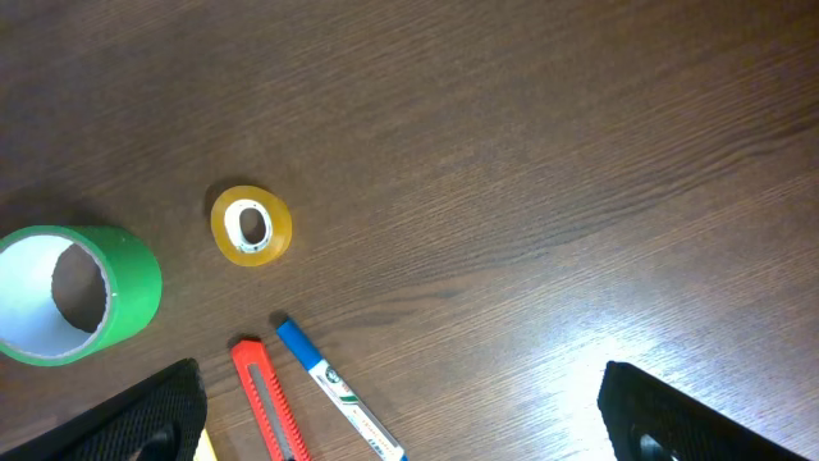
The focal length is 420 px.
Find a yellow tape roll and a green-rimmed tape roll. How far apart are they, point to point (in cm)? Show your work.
Yellow tape roll: at (243, 197), depth ≈ 29.1 cm
Green-rimmed tape roll: at (41, 339), depth ≈ 27.7 cm
Offset in the image plane ≈ 16.3 cm
Depth offset = 29.1 − 27.7 = 1.4 cm
Distance = √(offset in the image plane² + depth offset²) = √(16.3² + 1.4²) = 16.4 cm
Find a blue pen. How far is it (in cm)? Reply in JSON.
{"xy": [334, 386], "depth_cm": 30.0}
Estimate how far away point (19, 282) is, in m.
0.280
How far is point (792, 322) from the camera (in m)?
0.318
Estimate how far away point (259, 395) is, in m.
0.306
